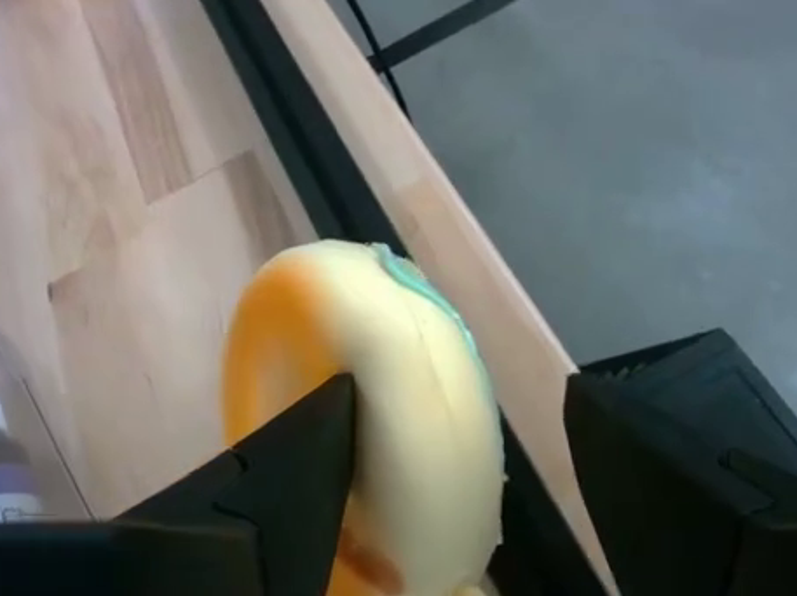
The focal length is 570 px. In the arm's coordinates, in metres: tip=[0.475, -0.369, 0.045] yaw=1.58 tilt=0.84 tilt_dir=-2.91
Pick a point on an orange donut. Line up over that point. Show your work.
Orange donut: pixel (368, 434)
Spot straight below the gripper: (471, 409)
Offset right in the image ≈ -0.016 m
Offset up in the image ≈ -0.008 m
Image right, in the arm's axes = (cos(yaw), sin(yaw)) = (cos(1.58), sin(1.58)) = (-0.009, 1.000)
Image up, in the arm's axes = (-sin(yaw), cos(yaw)) = (-1.000, -0.009)
Move = offset right * image right + offset up * image up = -0.016 * (-0.009, 1.000) + (-0.008) * (-1.000, -0.009) = (0.008, -0.016) m
New position = tip + move = (0.475, -0.369) + (0.008, -0.016) = (0.483, -0.385) m
Length of the move = sqrt(0.008^2 + (-0.016)^2) = 0.018 m
Lined up to begin with (within 0.02 m)? 0.018 < 0.02, so yes
